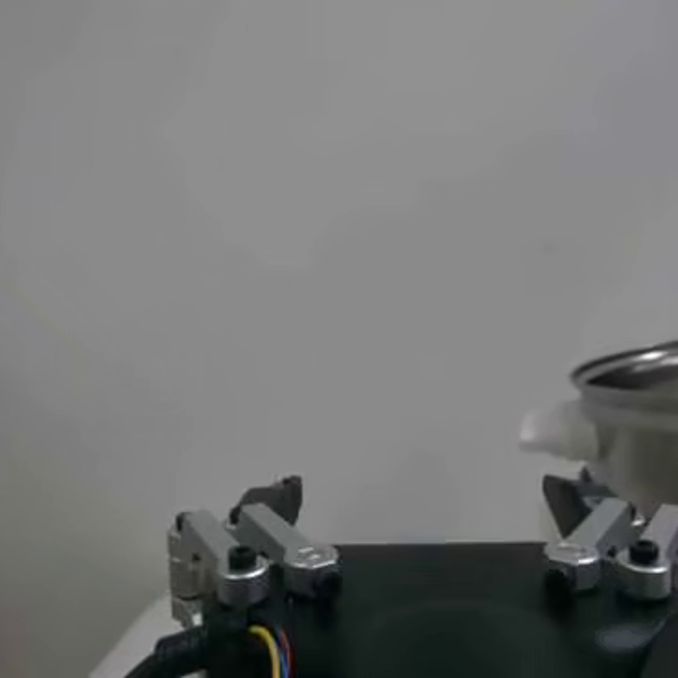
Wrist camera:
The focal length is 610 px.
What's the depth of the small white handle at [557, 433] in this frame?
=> 0.348 meters
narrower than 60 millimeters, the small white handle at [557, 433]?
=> yes
